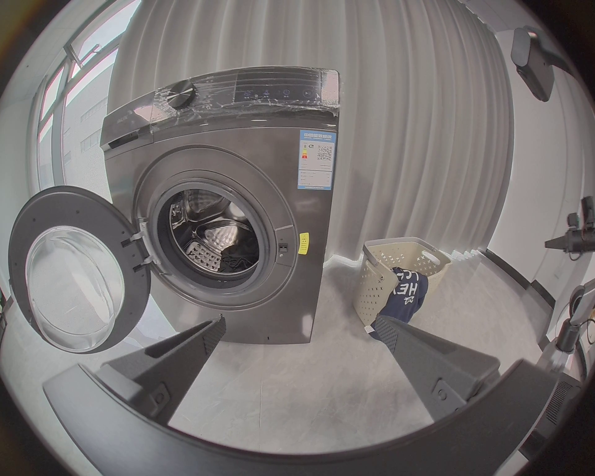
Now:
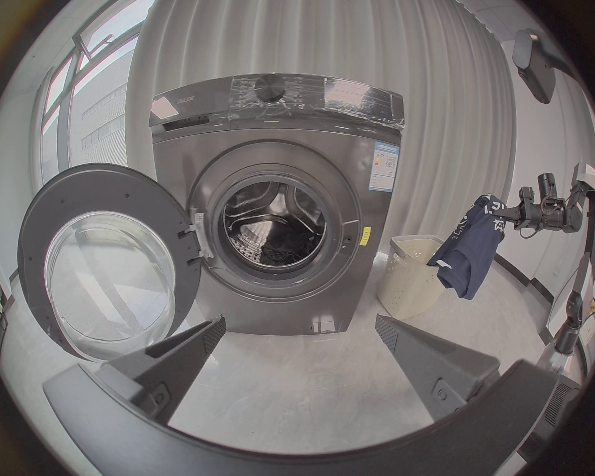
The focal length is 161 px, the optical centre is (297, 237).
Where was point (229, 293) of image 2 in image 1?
[180, 298]
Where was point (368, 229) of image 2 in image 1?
[306, 235]
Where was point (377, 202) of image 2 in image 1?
[314, 203]
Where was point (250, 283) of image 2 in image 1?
[197, 289]
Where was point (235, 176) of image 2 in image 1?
[164, 186]
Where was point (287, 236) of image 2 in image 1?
[247, 241]
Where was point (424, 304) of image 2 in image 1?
hidden
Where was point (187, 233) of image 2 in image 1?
[132, 242]
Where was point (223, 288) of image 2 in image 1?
[175, 294]
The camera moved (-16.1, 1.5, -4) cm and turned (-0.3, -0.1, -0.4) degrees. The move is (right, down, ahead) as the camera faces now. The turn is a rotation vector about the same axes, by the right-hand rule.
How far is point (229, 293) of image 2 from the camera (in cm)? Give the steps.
Match in image 1: (180, 298)
Lens distortion: too large to triangulate
Depth by eye ≈ 47.6 cm
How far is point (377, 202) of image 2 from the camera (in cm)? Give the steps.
Match in image 1: (314, 203)
Lens distortion: too large to triangulate
Depth by eye ≈ 36.1 cm
